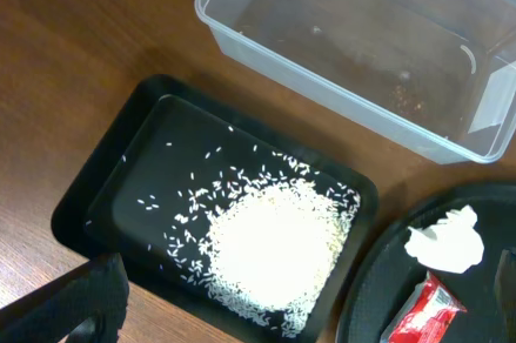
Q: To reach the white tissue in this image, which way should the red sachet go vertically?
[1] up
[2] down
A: 1
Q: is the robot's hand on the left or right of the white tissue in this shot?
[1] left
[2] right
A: 1
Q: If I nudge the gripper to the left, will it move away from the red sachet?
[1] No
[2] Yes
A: 2
